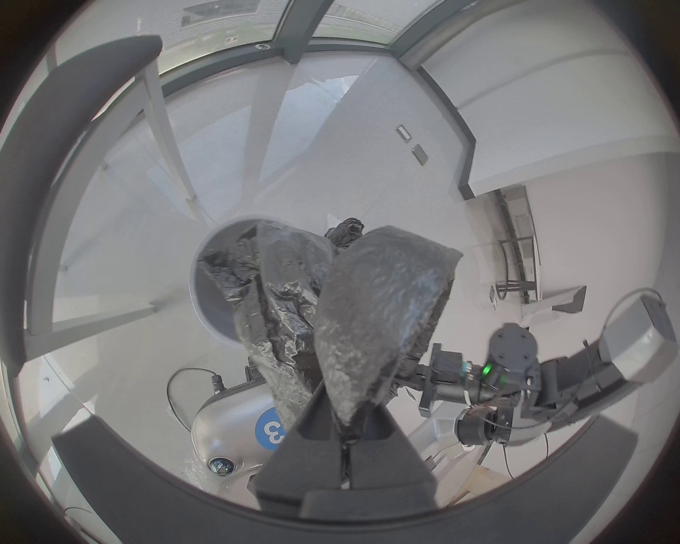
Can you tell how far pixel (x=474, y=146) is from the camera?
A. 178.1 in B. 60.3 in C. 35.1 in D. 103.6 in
B
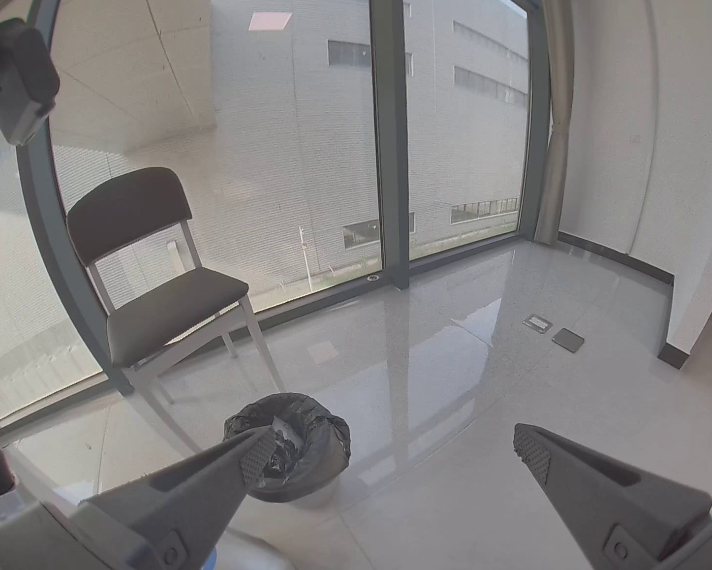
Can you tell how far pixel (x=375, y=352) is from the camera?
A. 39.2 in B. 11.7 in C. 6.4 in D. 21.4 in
A
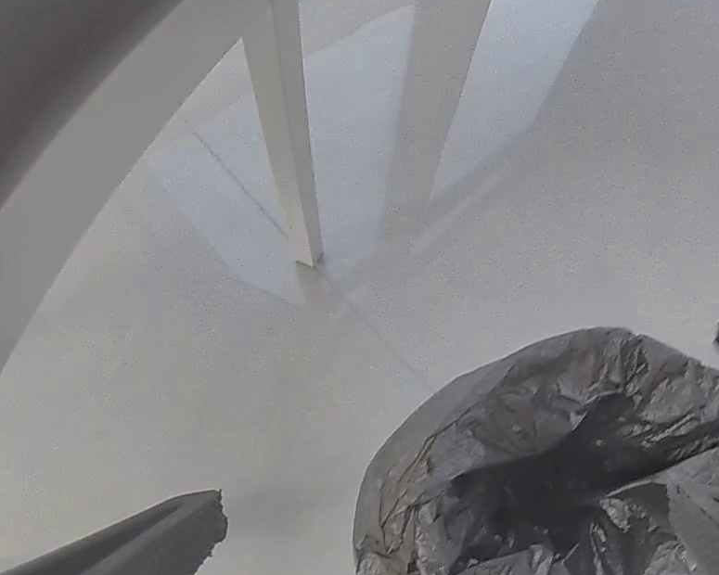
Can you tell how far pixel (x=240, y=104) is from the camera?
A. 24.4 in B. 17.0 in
A
